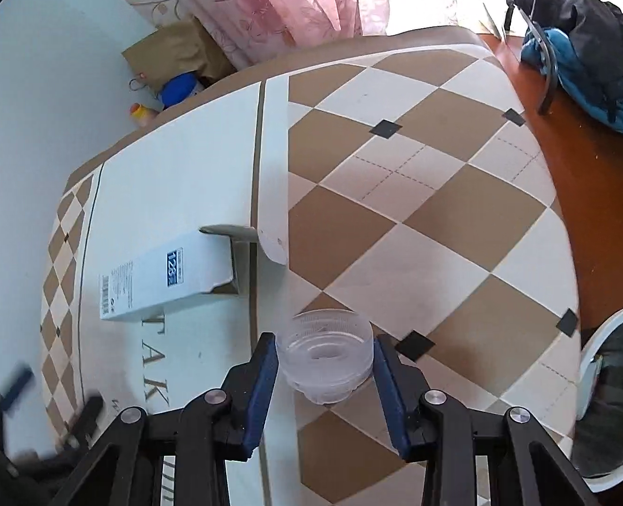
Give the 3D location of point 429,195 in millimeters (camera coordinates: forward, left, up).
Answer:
(137, -59, 30)

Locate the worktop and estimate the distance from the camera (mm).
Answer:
(445,211), 133 mm

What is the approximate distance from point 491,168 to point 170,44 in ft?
3.117

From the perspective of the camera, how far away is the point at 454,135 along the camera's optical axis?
14.0cm

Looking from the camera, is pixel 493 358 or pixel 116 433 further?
pixel 493 358

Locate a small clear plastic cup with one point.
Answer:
[325,356]

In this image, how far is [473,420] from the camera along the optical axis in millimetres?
63

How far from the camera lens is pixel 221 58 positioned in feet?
2.424

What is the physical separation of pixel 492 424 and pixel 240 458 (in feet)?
0.232

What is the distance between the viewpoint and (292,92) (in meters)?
0.187

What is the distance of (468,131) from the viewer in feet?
0.450

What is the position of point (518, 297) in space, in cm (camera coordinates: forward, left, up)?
(11.0, -9.7, -2.0)

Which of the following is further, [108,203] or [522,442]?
[108,203]

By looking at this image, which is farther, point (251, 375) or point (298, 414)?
point (298, 414)

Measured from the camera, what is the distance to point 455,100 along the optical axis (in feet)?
0.473

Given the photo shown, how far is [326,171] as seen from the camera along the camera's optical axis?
0.161 meters

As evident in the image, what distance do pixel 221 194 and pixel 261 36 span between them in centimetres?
57.9

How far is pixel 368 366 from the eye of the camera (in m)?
0.104

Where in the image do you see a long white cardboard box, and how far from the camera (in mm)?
(169, 277), 138 mm

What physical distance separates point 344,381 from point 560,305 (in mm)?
110
